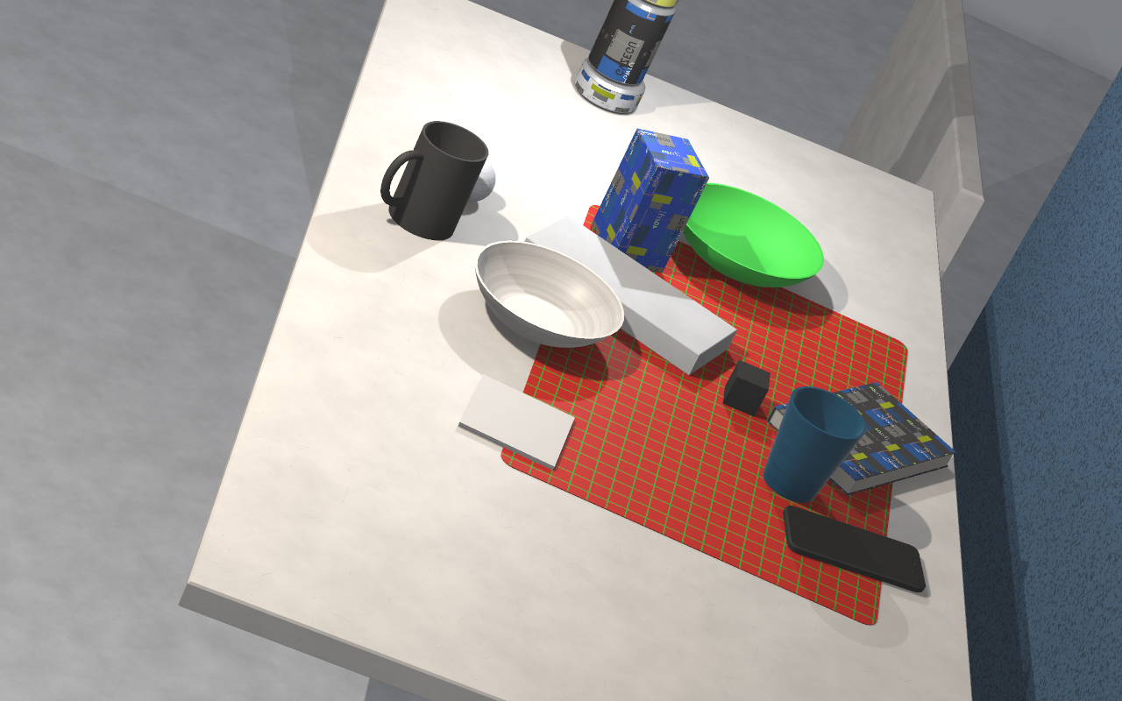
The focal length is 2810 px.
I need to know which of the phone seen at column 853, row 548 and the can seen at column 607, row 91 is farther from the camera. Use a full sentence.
Of the pair the phone seen at column 853, row 548 and the can seen at column 607, row 91, the one farther out is the can.

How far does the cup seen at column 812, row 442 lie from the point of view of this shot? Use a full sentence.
Looking through the camera, the cup seen at column 812, row 442 is about 2.8 metres away.

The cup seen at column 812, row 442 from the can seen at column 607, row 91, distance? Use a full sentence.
Taking depth into account, the cup seen at column 812, row 442 and the can seen at column 607, row 91 are 0.8 metres apart.

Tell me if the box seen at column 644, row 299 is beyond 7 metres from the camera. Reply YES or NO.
NO

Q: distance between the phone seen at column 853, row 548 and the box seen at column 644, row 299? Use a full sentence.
The distance separating the phone seen at column 853, row 548 and the box seen at column 644, row 299 is roughly 0.4 metres.

